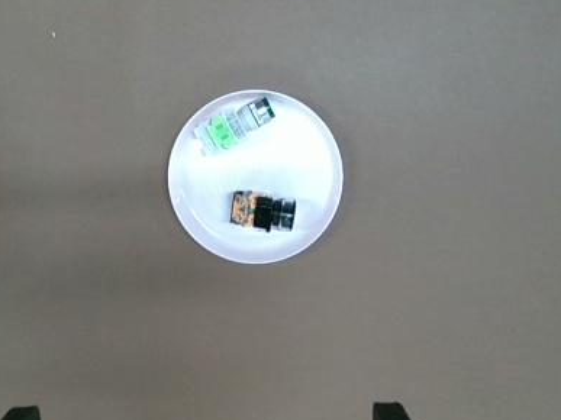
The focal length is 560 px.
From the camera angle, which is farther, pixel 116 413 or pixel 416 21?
pixel 116 413

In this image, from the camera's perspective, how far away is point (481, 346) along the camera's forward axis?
25.60 inches

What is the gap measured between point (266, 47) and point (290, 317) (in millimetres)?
299

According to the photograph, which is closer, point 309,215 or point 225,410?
point 309,215

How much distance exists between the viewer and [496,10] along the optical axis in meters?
0.59

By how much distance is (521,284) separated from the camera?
639 mm

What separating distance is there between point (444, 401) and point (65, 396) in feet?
1.46

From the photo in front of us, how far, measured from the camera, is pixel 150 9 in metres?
0.58

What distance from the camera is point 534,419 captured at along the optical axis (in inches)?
26.28

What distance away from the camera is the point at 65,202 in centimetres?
60.9

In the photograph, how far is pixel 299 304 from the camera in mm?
636

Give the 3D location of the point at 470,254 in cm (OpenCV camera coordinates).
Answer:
(20.8, 4.9, 63.1)

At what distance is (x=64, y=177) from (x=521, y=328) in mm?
538

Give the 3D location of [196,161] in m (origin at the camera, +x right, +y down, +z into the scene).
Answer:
(-0.091, -0.052, 0.601)

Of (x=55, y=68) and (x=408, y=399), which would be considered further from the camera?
(x=408, y=399)

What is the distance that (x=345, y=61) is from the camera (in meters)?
0.59

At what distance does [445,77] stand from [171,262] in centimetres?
35.6

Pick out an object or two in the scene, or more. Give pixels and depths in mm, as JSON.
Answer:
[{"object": "small green-and-silver component", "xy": [237, 125], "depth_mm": 572}, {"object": "pink plate", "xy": [309, 167], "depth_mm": 606}, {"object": "orange switch", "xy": [261, 210], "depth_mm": 598}]
